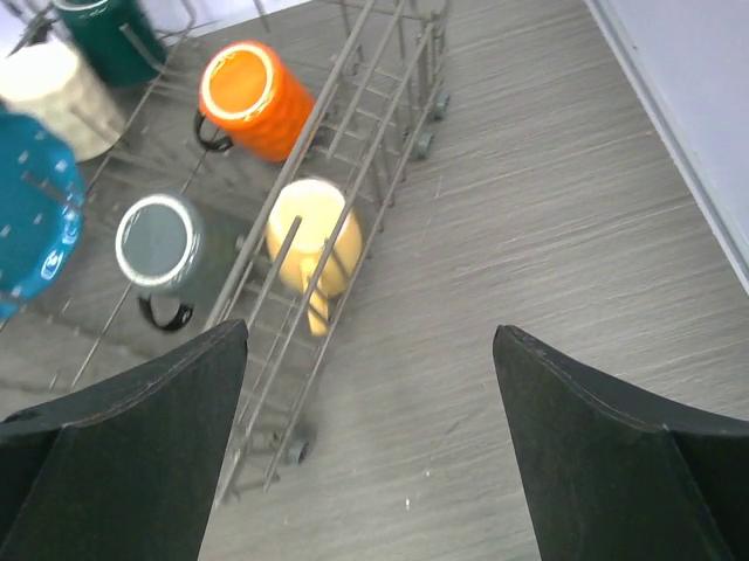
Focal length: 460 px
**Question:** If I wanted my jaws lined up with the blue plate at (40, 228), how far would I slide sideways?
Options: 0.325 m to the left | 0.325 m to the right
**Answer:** 0.325 m to the left

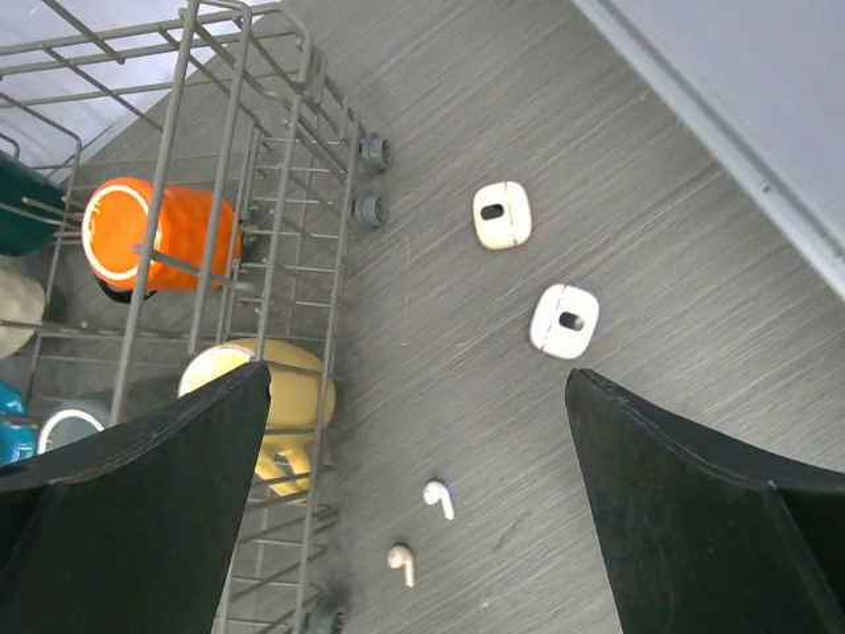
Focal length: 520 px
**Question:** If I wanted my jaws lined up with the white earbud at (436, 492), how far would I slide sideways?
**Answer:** 0.011 m to the right.

